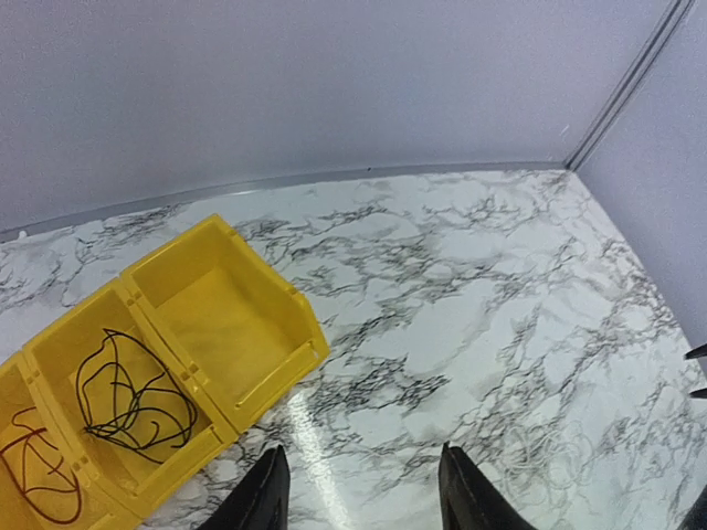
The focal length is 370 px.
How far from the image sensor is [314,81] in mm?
423

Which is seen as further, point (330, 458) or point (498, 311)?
point (498, 311)

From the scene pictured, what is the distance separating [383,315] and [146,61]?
39.7 cm

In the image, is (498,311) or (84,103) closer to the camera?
(84,103)

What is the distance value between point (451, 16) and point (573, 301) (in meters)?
0.45

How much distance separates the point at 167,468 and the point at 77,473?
0.08 metres

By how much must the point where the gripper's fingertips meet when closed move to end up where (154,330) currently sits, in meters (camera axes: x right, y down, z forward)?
(-0.176, -0.004, 0.188)

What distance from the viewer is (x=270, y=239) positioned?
456mm

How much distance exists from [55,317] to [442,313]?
467 mm

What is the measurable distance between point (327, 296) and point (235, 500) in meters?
0.36

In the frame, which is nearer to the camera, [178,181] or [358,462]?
[358,462]

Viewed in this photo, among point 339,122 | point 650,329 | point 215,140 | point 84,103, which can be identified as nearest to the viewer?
point 84,103

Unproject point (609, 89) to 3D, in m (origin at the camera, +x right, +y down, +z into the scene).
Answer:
(0.529, -0.388, 0.605)

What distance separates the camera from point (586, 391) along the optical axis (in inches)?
16.91

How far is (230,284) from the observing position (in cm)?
40.5

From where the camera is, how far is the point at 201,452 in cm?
27.1

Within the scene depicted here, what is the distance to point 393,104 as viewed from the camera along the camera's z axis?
498mm

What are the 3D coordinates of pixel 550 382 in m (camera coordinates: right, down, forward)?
(0.247, 0.143, 0.427)

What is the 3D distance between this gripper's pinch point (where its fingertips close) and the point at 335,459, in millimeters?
269

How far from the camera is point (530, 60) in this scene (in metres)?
0.49

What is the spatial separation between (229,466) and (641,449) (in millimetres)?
542

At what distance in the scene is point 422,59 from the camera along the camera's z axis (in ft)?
1.46

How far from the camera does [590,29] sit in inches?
18.02

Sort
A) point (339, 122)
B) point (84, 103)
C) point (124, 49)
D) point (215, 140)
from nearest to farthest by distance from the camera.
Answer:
point (124, 49), point (84, 103), point (215, 140), point (339, 122)

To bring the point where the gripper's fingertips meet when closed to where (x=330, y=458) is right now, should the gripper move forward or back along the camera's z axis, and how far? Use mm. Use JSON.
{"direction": "forward", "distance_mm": 236}

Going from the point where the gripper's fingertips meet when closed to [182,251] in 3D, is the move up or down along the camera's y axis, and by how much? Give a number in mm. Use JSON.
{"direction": "up", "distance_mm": 74}

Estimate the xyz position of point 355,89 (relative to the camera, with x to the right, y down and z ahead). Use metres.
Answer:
(-0.007, -0.242, 0.456)
